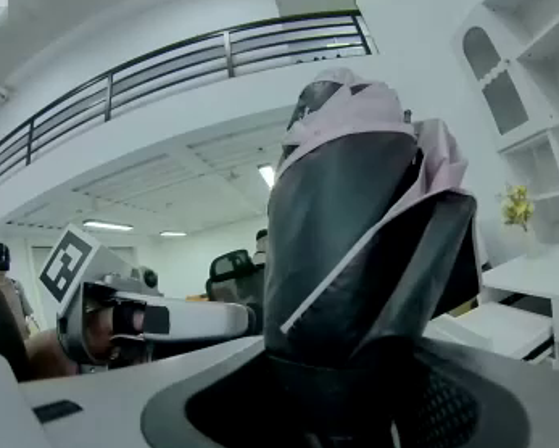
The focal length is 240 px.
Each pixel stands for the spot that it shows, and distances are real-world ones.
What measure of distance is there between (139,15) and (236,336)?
4076mm

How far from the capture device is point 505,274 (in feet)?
2.346

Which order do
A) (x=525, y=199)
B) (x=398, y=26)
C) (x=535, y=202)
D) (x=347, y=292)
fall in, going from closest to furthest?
(x=347, y=292), (x=525, y=199), (x=535, y=202), (x=398, y=26)

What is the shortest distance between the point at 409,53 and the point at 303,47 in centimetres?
125.3

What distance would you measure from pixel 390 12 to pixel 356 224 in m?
2.793

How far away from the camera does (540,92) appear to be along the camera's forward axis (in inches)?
22.20

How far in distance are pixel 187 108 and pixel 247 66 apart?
32.80 inches

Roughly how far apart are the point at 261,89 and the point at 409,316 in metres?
2.461

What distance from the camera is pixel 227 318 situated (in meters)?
0.169

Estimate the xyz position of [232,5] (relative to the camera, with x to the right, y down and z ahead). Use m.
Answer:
(-0.712, -2.687, 2.436)

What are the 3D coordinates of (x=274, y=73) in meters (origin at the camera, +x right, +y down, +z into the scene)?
(-0.094, -1.459, 2.150)

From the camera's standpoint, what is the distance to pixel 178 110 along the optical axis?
2158mm

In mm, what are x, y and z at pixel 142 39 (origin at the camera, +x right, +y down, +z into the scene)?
(-1766, -2168, 2411)

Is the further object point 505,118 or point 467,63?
point 467,63

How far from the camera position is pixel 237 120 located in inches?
86.52

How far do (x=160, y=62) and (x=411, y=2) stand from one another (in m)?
2.602

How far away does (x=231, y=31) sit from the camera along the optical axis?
238.6cm

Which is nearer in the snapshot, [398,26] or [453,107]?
[453,107]

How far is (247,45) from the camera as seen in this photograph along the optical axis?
7.869ft

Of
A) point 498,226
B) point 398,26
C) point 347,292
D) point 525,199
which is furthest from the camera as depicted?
point 398,26

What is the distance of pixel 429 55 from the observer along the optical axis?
1.425 meters

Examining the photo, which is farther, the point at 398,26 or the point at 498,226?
the point at 398,26

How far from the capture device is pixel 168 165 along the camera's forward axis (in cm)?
302.6
